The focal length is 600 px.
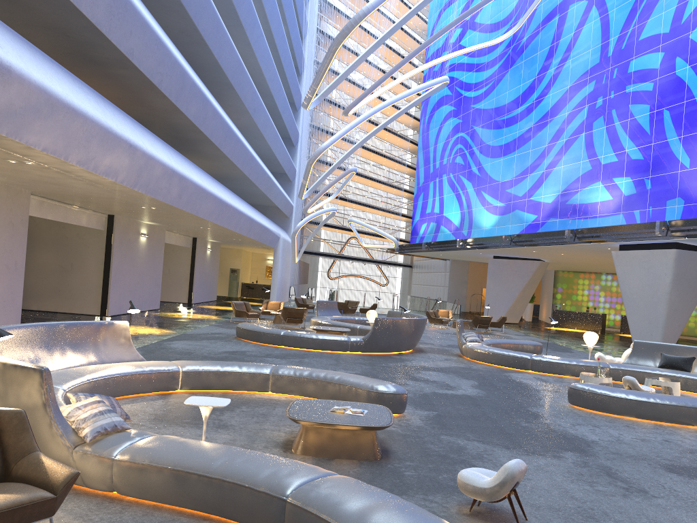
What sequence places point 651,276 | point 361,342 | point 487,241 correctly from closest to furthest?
1. point 361,342
2. point 651,276
3. point 487,241

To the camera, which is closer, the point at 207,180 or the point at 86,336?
the point at 86,336

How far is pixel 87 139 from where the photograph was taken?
10232 mm

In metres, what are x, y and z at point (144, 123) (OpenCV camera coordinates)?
(-7.09, -5.51, 20.99)

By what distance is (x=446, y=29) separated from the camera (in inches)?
985

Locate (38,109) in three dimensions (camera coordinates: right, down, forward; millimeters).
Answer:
(-4413, -2449, 8587)

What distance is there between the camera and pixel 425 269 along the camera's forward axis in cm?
5885

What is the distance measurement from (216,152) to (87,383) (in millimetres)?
19031

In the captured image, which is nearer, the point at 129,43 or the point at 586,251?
the point at 129,43

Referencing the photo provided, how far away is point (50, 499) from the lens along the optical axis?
3.79m

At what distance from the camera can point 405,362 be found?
14.5 meters

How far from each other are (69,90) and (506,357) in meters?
11.0

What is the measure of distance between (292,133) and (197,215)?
76.3ft

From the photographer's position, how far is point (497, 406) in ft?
32.3

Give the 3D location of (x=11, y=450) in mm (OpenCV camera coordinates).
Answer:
(-2343, 1171, 4199)

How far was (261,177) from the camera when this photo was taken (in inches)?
1124

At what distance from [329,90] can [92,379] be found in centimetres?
1937

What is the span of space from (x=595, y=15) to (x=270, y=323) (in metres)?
20.1

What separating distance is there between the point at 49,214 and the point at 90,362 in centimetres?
987

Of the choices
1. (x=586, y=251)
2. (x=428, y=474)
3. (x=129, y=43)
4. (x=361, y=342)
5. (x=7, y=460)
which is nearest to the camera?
(x=7, y=460)

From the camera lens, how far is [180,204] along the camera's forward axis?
54.0ft

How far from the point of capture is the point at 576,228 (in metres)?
27.4

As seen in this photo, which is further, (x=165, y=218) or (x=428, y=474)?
(x=165, y=218)
